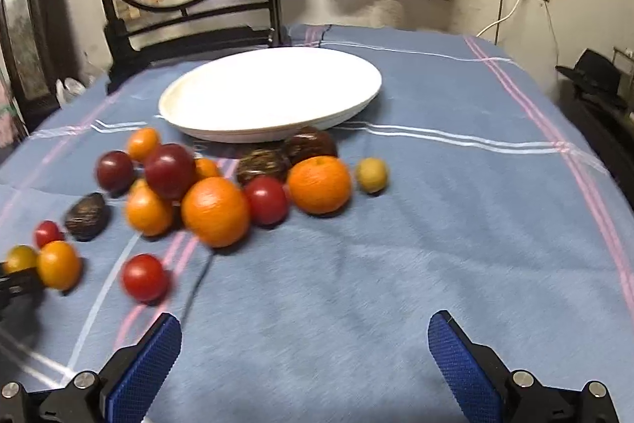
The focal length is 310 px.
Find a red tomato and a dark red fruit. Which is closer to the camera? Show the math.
Red tomato: pixel (267, 196), depth ~ 20.5 cm
Dark red fruit: pixel (169, 168), depth ~ 18.1 cm
Comparison: 18.1 < 20.5
Closer: dark red fruit
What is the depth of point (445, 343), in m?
0.096
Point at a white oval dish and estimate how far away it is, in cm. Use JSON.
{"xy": [255, 96], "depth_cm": 35.4}
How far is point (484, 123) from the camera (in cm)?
29.5
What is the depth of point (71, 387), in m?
0.055
